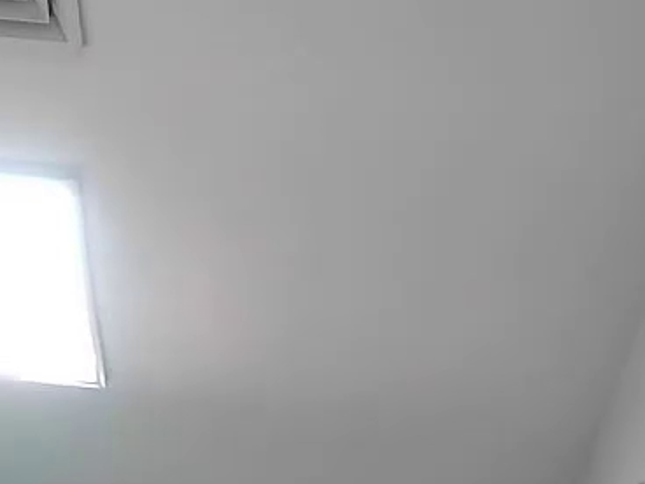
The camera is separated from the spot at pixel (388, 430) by 120.3 centimeters.
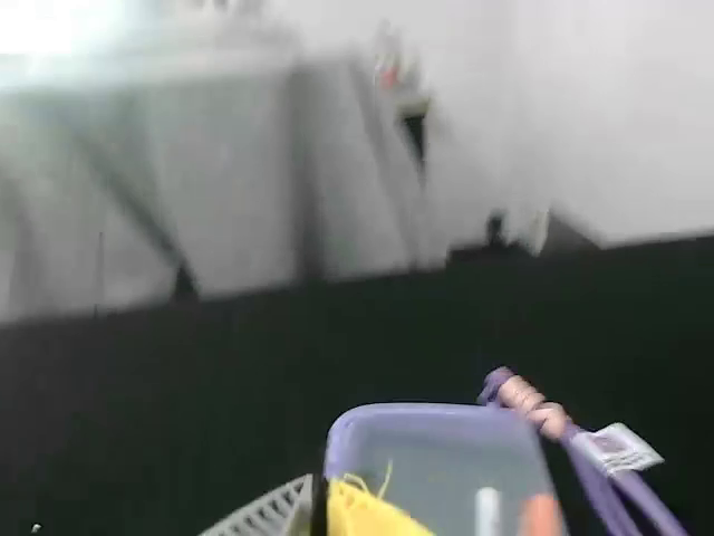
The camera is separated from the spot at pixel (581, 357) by 30.7 centimeters.
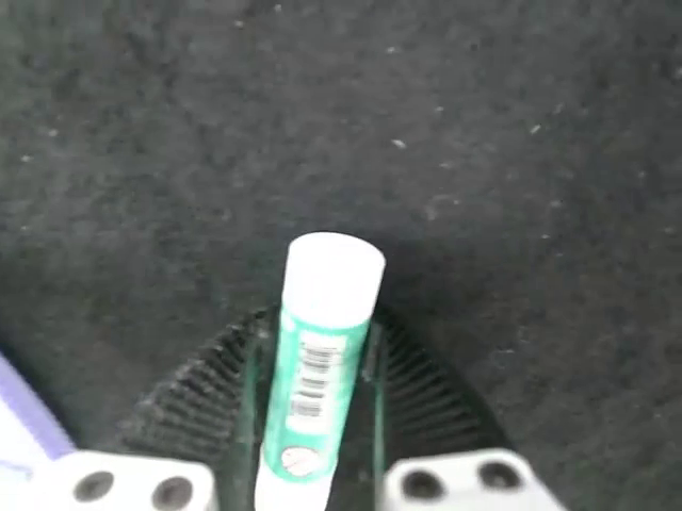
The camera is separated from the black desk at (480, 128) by 9.9 centimeters.
